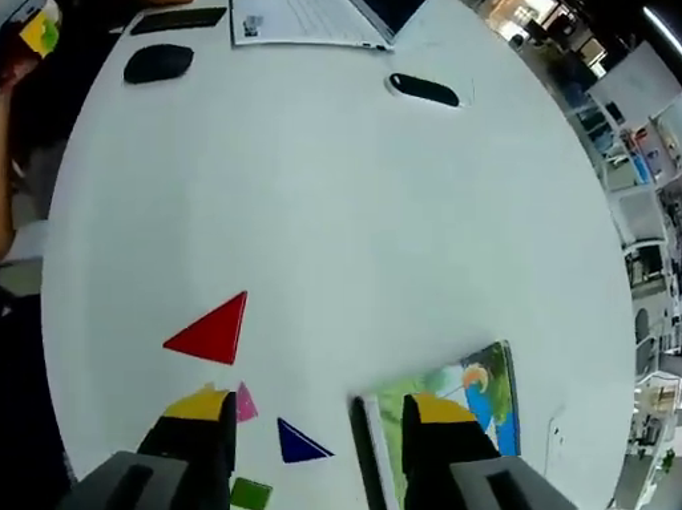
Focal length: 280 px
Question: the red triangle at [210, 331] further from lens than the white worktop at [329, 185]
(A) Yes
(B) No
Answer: (B) No

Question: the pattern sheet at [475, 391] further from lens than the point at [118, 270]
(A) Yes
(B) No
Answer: (A) Yes

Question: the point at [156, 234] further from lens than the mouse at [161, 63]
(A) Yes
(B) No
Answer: (B) No

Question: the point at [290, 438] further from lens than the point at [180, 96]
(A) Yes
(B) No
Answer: (B) No

